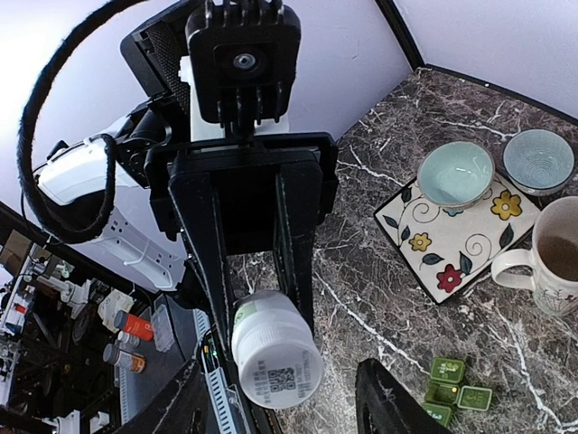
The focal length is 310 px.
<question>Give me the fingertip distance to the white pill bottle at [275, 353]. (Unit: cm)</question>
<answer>1.9 cm</answer>
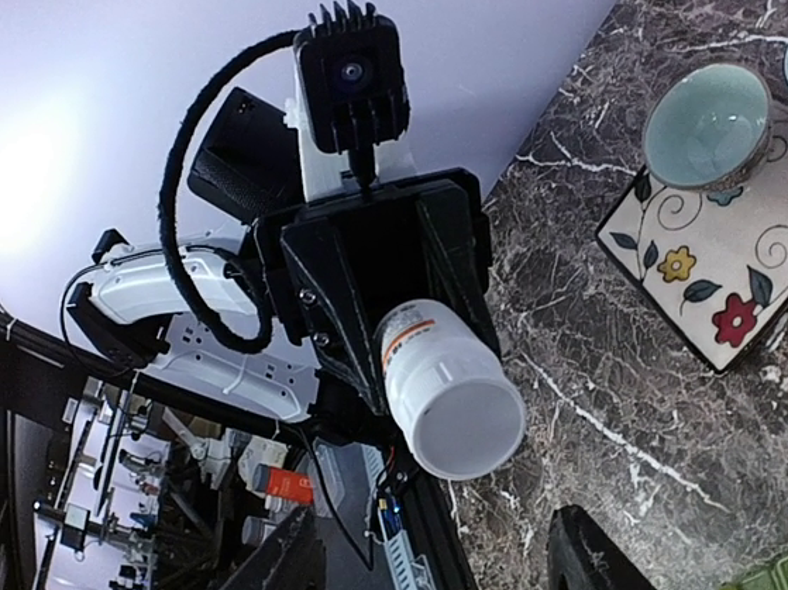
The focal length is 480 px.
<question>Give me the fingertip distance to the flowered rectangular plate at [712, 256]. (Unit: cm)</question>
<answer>34.0 cm</answer>
